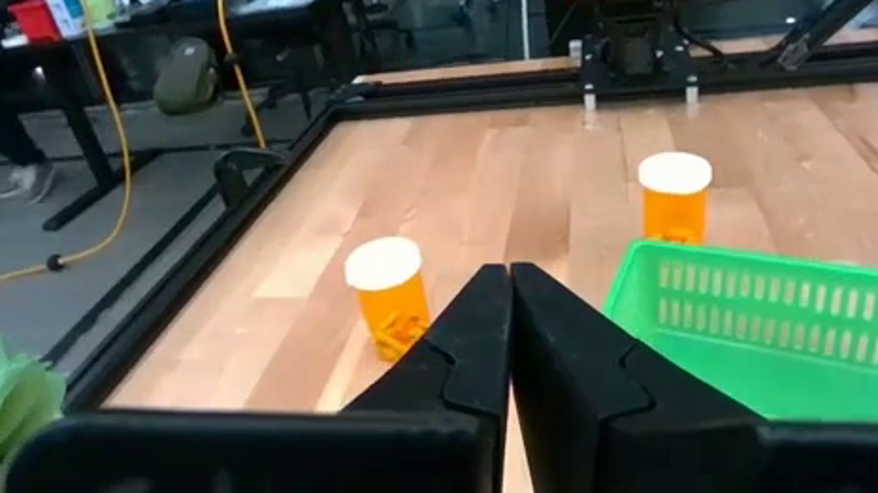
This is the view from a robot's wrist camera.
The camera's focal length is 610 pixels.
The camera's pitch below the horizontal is 34°.
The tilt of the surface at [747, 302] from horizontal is 81°.
